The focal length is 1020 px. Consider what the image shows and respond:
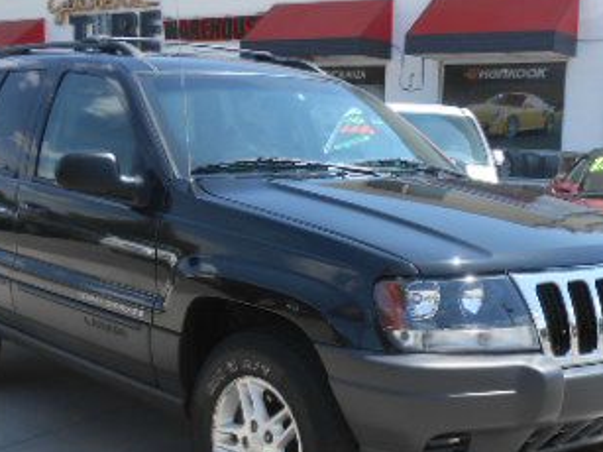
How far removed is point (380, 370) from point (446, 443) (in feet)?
1.17

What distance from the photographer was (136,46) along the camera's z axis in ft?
16.2

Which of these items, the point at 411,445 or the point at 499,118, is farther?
the point at 499,118

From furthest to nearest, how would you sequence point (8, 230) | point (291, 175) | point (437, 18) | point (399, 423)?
point (437, 18)
point (8, 230)
point (291, 175)
point (399, 423)

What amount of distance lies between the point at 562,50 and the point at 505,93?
184 cm

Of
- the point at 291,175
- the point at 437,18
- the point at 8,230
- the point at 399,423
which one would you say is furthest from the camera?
the point at 437,18

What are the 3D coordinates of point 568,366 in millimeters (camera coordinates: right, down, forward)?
(864, 454, 3275)

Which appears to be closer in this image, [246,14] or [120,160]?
[120,160]

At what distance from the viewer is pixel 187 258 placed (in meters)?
3.77

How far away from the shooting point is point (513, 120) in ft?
55.2

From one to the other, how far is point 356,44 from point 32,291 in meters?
12.2

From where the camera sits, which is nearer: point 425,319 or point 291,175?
point 425,319

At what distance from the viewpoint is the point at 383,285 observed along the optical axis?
125 inches

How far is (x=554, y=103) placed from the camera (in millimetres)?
16374

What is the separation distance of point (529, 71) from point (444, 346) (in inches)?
554

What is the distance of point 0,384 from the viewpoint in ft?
19.2

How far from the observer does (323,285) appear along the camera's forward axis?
3268mm

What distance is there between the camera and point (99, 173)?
3.87 m

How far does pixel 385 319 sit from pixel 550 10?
42.8 ft

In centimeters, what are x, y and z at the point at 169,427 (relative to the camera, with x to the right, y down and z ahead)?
(-68, 104, 519)

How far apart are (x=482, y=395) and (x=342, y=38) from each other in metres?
13.9

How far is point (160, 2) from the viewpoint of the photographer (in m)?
19.7

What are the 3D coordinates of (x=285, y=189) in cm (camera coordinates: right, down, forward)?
(-6, -14, 386)
